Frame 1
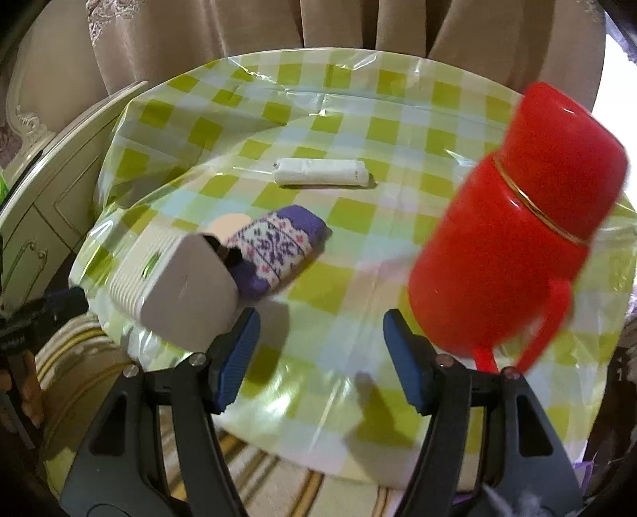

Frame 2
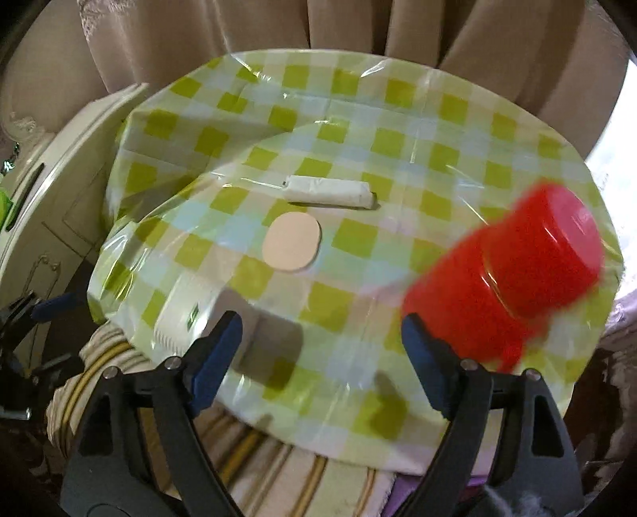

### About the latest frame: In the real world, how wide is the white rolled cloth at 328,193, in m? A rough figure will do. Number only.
0.04

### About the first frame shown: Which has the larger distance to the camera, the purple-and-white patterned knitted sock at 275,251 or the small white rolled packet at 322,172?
small white rolled packet

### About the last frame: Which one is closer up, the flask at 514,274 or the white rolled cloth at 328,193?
flask

